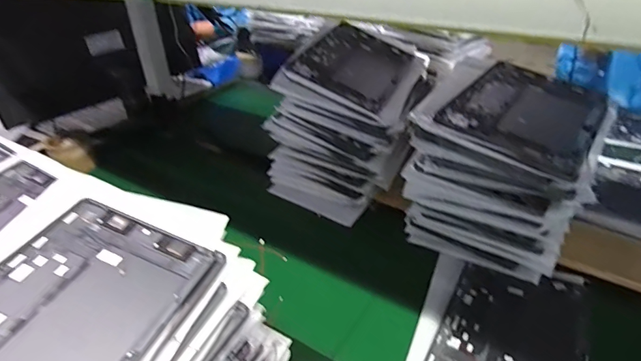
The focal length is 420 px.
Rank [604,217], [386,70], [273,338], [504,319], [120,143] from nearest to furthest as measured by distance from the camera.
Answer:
[273,338], [504,319], [604,217], [386,70], [120,143]

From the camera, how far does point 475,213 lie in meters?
0.573

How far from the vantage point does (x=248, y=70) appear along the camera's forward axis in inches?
50.07

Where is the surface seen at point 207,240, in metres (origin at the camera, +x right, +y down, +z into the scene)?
(-0.117, 0.062, 0.438)

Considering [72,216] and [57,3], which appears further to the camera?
[57,3]

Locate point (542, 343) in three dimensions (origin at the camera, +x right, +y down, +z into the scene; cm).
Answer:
(27.8, 20.4, 52.3)

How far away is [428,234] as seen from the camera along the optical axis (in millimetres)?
667

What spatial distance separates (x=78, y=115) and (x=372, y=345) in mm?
902

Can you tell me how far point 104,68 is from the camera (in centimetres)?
100.8

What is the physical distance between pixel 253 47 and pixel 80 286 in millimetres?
1030

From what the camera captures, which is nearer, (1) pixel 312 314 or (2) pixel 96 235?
(2) pixel 96 235

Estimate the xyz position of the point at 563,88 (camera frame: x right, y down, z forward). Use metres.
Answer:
(0.364, -0.137, 0.625)

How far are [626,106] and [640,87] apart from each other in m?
0.052

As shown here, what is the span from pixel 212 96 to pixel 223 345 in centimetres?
90.7

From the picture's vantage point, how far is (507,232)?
1.854 ft

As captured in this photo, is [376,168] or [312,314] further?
[376,168]

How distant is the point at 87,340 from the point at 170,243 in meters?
0.112

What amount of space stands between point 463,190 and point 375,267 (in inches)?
19.28

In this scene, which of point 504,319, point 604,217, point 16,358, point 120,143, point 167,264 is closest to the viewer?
point 16,358

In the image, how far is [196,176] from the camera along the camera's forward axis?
1.007m

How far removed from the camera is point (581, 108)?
57.5 cm

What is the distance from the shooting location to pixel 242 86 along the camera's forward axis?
126.2cm

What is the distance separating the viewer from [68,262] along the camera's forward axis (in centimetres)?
40.0
